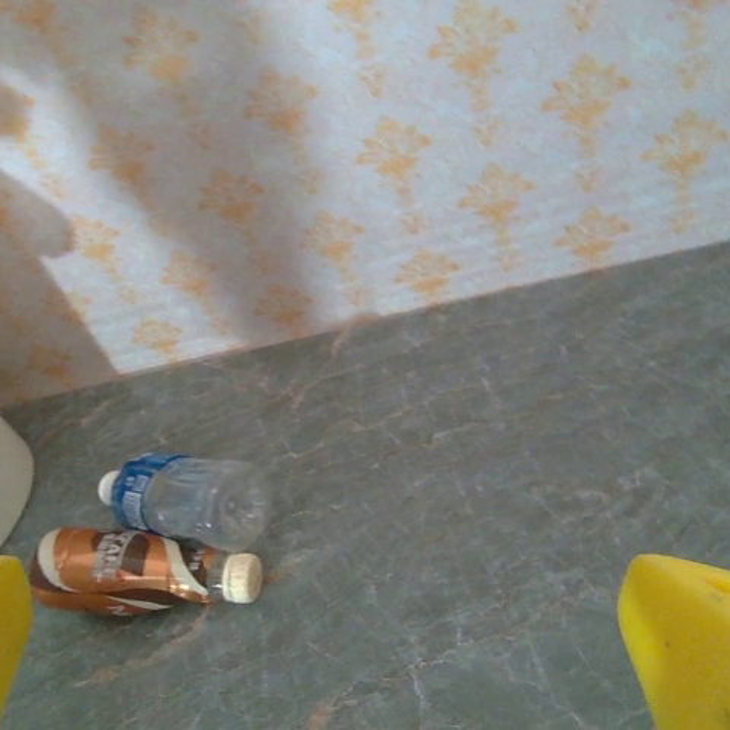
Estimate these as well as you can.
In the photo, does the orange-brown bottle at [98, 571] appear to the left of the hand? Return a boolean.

True

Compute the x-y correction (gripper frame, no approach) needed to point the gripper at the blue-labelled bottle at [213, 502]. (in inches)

2.9 inches left, 7.4 inches down

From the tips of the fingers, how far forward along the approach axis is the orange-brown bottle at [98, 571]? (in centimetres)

23.5 centimetres

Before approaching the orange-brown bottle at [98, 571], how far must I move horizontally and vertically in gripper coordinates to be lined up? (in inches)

6.1 inches left, 9.3 inches down

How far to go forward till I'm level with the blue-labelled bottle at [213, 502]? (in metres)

0.249 metres

